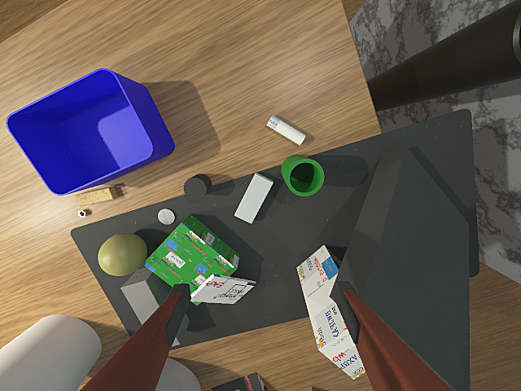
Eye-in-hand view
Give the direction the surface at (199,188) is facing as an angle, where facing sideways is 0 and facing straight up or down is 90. 90°
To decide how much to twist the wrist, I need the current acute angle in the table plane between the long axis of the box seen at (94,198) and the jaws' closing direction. 11°
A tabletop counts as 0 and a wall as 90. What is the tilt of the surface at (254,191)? 0°
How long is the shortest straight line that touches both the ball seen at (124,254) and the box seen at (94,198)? 48 millimetres
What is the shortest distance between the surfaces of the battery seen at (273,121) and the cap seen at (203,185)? 103 millimetres
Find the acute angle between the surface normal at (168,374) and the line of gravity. 82°
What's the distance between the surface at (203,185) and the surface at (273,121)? 116 millimetres
